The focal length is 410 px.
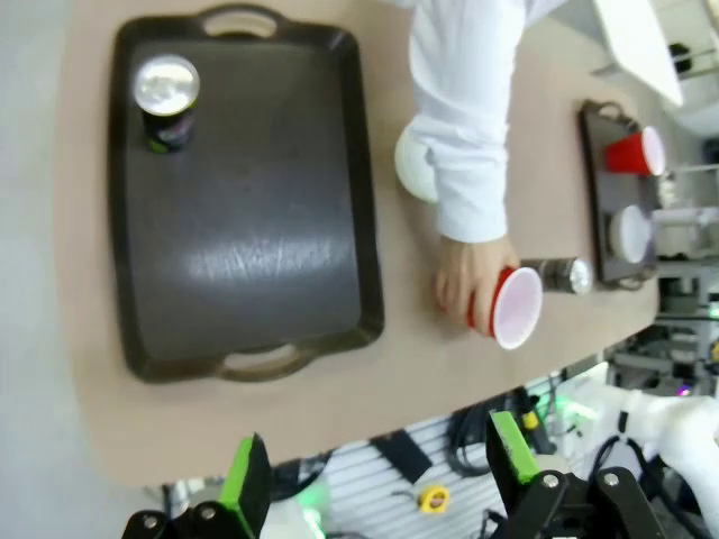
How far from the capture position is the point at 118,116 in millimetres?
338

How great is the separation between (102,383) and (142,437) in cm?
7.2

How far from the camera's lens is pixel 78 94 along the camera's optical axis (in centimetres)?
32.2

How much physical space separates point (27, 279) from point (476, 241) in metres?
0.904

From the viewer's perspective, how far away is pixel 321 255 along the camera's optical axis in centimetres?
45.2

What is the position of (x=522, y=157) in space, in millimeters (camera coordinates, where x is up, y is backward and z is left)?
(191, -605, -265)

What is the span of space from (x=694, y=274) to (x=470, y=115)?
214.2cm

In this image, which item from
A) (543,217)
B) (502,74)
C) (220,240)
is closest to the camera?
(502,74)

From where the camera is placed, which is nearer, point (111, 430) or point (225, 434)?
point (111, 430)

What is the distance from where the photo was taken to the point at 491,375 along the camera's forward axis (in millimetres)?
583

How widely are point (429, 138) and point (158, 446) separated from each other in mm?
427

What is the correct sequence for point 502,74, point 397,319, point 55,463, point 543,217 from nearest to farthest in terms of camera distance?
1. point 502,74
2. point 397,319
3. point 543,217
4. point 55,463

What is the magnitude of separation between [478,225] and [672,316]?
7.207ft

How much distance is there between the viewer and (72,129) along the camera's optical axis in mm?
323

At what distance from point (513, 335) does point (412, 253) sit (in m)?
0.162

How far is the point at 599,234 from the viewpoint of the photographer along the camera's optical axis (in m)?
0.718

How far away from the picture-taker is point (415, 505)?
2.310 feet

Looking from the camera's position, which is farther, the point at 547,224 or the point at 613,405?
the point at 613,405

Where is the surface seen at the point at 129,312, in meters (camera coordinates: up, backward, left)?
(-0.036, -0.354, 0.224)

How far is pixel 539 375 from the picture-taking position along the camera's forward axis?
2.096 feet

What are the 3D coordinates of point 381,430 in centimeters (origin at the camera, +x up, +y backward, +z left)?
(-20.0, -49.9, -2.9)

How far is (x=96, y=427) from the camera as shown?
34.4 centimetres
